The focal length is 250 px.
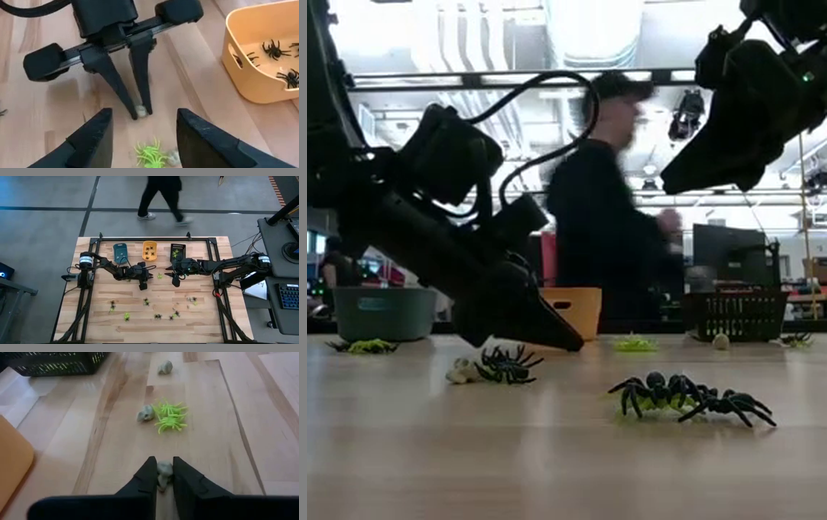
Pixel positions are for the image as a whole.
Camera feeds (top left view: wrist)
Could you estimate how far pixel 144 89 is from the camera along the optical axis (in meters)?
0.258

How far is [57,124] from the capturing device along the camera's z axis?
0.262 m

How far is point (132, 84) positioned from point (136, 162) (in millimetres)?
95

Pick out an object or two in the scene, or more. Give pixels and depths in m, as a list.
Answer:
- orange tray (296, 44): 0.332 m

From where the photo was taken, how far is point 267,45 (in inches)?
12.97

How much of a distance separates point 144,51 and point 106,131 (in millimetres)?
175

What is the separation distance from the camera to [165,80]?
0.988 feet

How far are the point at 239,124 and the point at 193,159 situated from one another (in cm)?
19.8

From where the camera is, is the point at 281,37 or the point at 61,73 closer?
the point at 61,73

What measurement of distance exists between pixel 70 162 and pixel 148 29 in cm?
20.9

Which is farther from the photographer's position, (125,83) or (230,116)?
(125,83)

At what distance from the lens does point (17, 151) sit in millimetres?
243

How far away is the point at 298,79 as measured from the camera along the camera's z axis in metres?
0.299

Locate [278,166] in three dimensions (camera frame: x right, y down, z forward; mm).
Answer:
(32, 21, 65)

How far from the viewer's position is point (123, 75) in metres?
0.306

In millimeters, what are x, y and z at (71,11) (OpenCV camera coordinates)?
(-121, -113, 373)

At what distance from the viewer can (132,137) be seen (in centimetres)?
25.7

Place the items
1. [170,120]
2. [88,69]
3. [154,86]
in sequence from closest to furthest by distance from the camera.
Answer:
[88,69], [170,120], [154,86]
